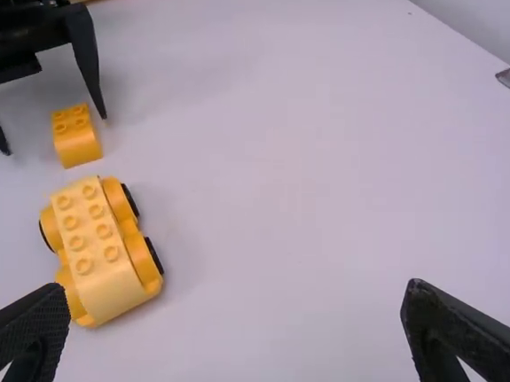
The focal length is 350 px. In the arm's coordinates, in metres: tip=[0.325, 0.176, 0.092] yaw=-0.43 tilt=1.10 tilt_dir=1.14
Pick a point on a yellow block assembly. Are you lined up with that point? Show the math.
Yellow block assembly: at (111, 270)
Spot straight below the gripper: (236, 370)
Error right in the image ≈ -0.070 m
Error up in the image ≈ 0.044 m
Image right, in the arm's axes = (cos(yaw), sin(yaw)) = (cos(-0.43), sin(-0.43)) = (0.909, -0.417)
Image up, in the arm's axes = (-sin(yaw), cos(yaw)) = (0.417, 0.909)
Move = error right × image right + error up × image up = -0.070 × (0.909, -0.417) + 0.044 × (0.417, 0.909) = (-0.045, 0.069) m
Target = tip + move = (0.325, 0.176) + (-0.045, 0.069) = (0.280, 0.245) m
Length of the move = √((-0.045)² + 0.069²) = 0.082 m
Lined up (within 0.02 m)? 0.082 ≥ 0.02, so no
